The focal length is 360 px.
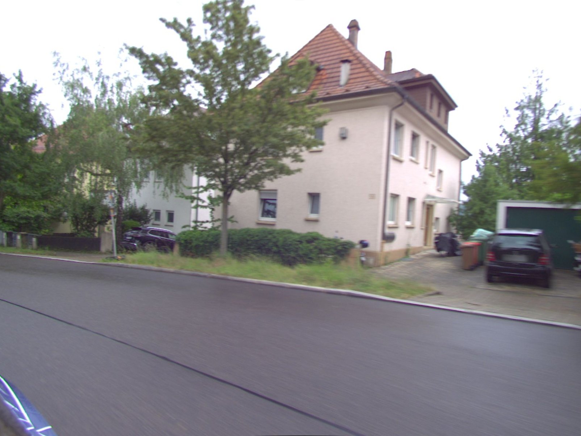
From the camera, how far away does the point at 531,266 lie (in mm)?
9680

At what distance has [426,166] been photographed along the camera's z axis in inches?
714

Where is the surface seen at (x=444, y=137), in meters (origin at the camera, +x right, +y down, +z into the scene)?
(8.41, -4.27, 19.50)

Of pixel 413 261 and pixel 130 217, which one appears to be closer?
pixel 413 261

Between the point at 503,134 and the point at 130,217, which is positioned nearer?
the point at 130,217

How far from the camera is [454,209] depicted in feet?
75.0

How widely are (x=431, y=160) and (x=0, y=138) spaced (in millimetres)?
23866

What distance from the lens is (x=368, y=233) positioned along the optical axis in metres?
14.2

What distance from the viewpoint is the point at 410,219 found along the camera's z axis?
1738cm

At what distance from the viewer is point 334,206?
1509 cm

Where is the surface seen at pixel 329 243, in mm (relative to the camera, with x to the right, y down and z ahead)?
(1413, 892, 12988)

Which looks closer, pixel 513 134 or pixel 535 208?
pixel 535 208

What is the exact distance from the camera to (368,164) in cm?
1418

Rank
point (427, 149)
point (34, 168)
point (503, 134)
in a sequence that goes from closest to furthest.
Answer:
point (427, 149), point (34, 168), point (503, 134)

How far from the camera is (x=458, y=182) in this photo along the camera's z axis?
79.5 feet

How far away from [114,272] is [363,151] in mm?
9793

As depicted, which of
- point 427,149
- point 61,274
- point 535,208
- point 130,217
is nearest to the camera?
point 61,274

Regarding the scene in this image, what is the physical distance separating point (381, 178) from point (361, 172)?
2.93 feet

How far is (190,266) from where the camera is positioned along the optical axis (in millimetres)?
11273

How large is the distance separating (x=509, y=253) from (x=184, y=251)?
44.0 feet

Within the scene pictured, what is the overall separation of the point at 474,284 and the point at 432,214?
33.1 ft

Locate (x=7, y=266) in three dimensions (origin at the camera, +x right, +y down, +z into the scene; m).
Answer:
(-9.84, 1.65, 12.97)

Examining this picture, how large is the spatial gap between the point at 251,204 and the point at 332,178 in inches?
186
